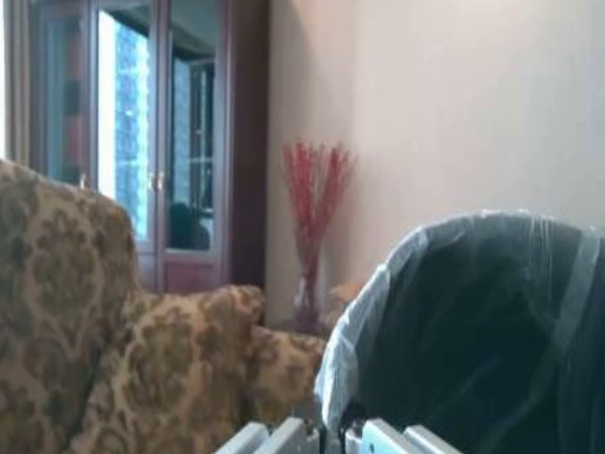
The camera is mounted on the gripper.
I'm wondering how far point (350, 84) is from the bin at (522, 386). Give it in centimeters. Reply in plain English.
Going straight from the bin at (522, 386) to point (350, 84) covers 240.9 cm.
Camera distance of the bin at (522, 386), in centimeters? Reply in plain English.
In this image, the depth of the bin at (522, 386) is roughly 26.0 cm.
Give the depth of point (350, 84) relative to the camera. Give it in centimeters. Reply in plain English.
Along the camera's viewing axis, point (350, 84) is 256.7 cm out.
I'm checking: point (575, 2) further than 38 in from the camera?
Yes.
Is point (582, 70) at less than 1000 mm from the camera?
No.
